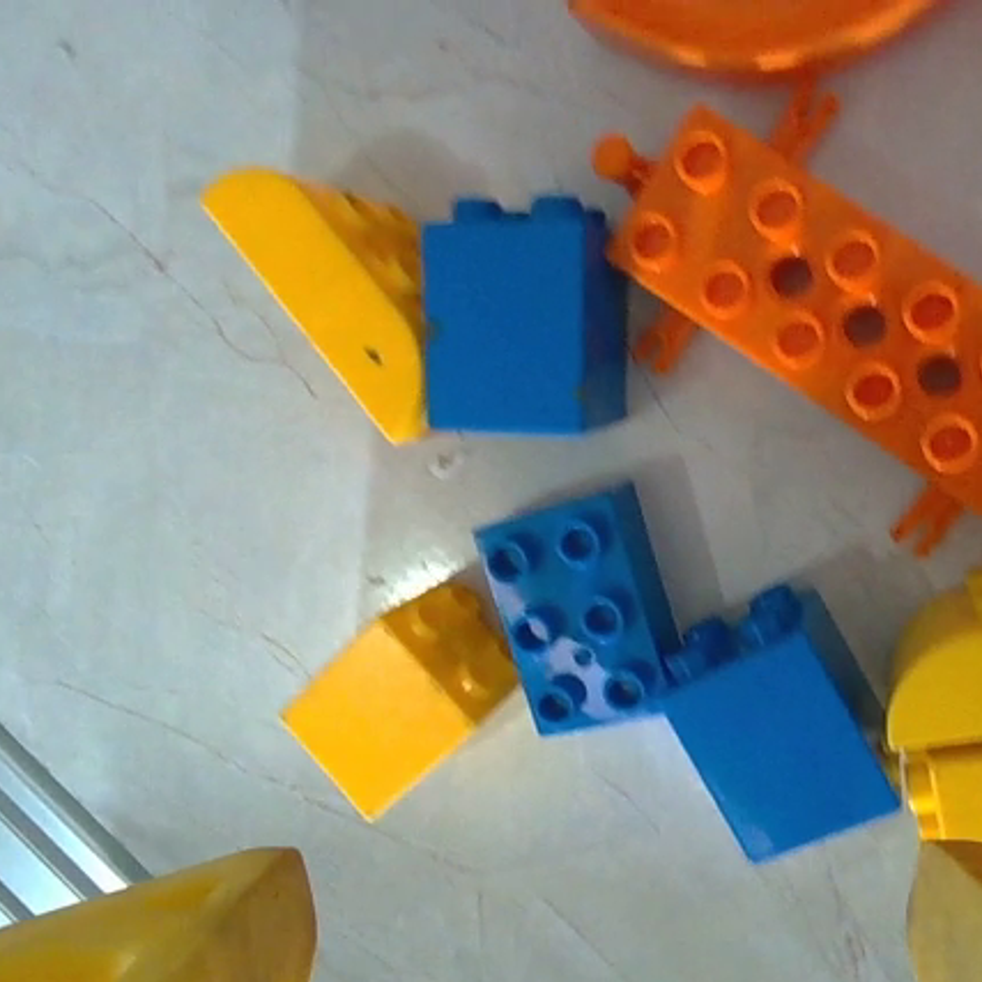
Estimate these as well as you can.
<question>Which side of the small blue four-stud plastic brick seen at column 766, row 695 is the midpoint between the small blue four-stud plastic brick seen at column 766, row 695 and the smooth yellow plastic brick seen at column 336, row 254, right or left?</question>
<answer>left</answer>
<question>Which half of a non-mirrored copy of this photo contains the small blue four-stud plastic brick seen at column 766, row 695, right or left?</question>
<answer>right</answer>
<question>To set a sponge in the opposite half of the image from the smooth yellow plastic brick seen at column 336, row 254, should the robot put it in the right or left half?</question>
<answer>right</answer>
